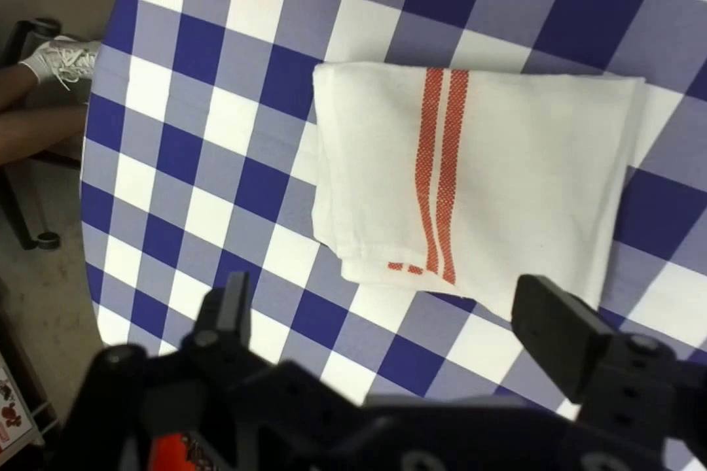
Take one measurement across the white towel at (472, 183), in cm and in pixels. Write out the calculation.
Actual span ≈ 15.5 cm
Edges: (466, 295), (479, 71)
Span in pixels = √((479 − 466)² + (295 − 71)²) = 224 px
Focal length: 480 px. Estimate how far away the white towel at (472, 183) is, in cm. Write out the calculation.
Distance from the camera = focal length × actual span / span in pixels = 480 × 15.5 / 224 = 33.2 cm
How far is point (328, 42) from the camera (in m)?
0.336
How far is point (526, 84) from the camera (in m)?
0.291
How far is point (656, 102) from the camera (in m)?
0.270
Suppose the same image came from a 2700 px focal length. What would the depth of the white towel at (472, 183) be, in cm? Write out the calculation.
Distance from the camera = focal length × actual span / span in pixels = 2700 × 15.5 / 224 = 186.8 cm
